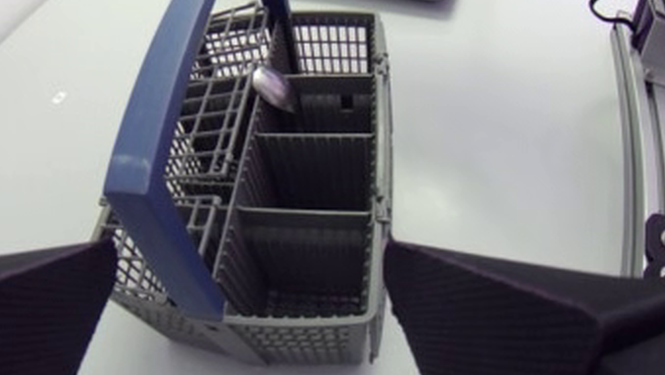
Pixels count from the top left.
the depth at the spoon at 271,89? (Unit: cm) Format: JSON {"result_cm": 26.4}
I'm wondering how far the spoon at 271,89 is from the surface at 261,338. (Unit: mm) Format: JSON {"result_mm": 145}
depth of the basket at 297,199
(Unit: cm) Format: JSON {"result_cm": 30.1}
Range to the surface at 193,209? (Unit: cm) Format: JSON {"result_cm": 22.3}
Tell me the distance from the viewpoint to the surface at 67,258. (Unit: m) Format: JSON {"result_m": 0.075}
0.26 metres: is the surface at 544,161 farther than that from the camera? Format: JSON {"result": true}
